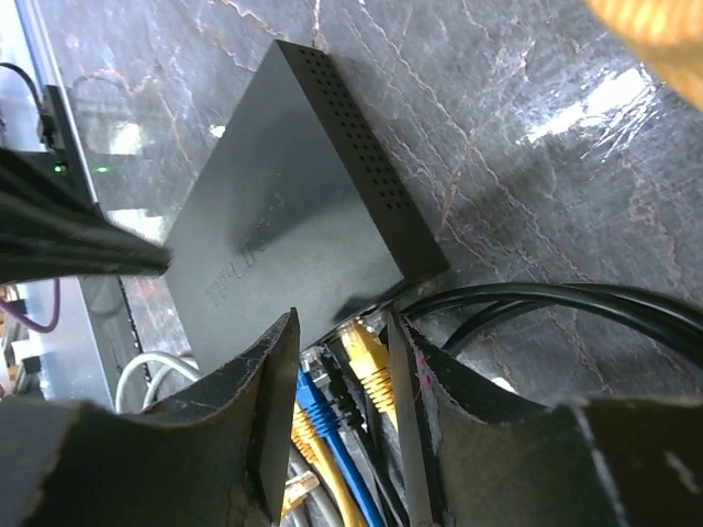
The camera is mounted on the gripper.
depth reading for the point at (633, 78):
102 millimeters.
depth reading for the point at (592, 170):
111 millimeters.
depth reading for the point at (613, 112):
106 millimeters.
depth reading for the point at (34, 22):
468 millimeters.
